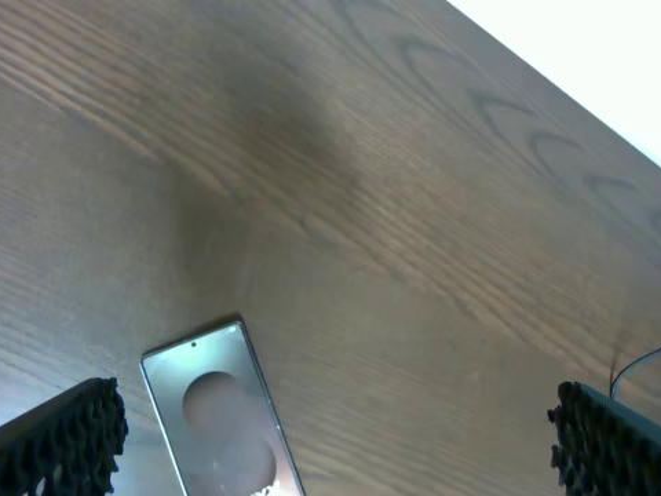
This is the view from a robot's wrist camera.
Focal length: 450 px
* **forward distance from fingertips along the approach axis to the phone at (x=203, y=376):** 0.19 m
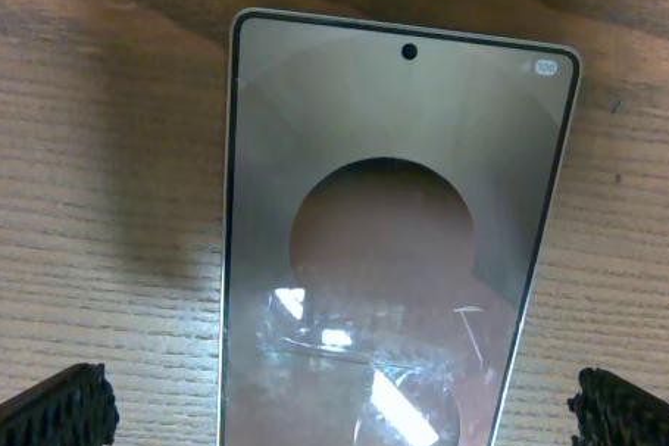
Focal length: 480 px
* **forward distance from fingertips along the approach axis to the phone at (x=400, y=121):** 0.04 m
